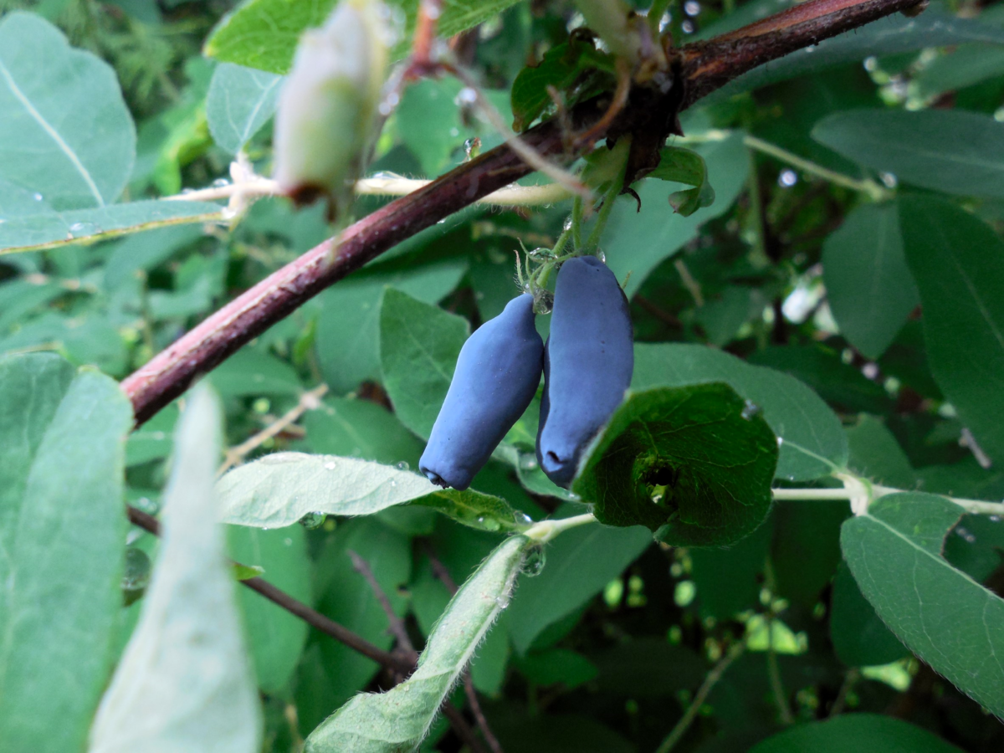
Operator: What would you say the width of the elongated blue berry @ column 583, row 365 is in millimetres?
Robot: 8
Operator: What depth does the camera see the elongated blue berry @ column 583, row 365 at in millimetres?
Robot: 85
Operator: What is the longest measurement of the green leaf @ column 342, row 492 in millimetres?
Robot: 33
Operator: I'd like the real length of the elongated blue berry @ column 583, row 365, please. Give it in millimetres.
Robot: 21
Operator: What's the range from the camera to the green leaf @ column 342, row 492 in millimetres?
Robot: 98
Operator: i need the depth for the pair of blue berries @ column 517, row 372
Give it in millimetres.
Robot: 91
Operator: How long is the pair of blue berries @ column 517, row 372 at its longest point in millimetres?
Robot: 26
